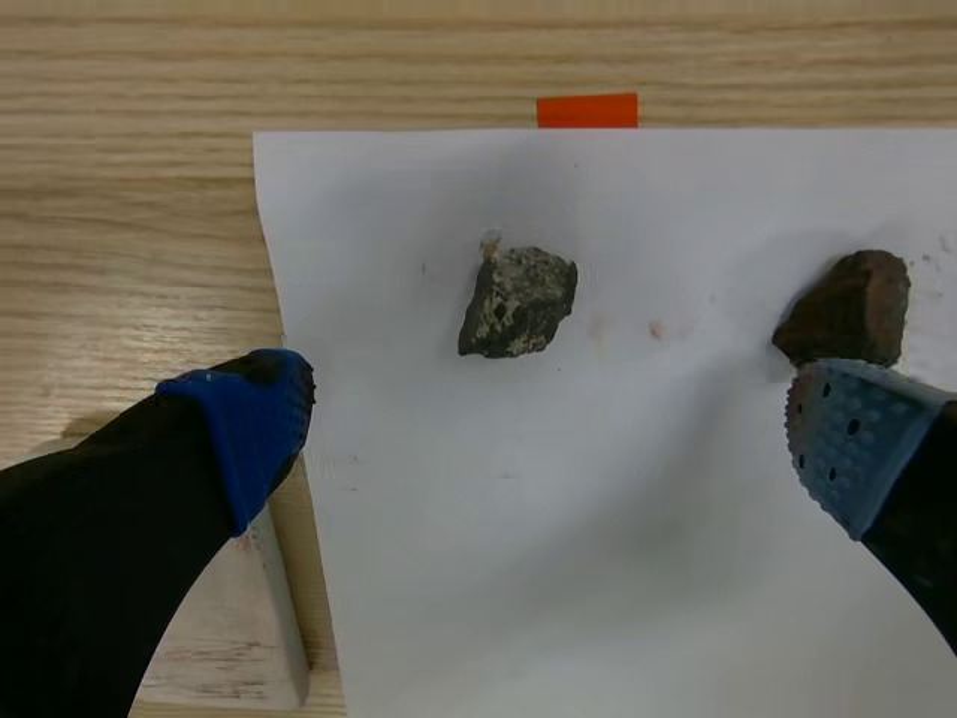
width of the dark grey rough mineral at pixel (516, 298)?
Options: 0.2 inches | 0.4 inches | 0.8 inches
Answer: 0.8 inches
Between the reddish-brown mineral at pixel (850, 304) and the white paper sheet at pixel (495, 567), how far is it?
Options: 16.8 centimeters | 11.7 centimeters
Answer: 11.7 centimeters
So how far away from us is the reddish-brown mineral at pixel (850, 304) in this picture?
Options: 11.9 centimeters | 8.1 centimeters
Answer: 11.9 centimeters
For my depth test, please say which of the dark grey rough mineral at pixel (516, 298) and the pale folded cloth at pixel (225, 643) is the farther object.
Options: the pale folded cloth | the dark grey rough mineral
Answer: the pale folded cloth
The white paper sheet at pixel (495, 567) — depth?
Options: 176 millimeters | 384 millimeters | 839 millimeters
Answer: 176 millimeters
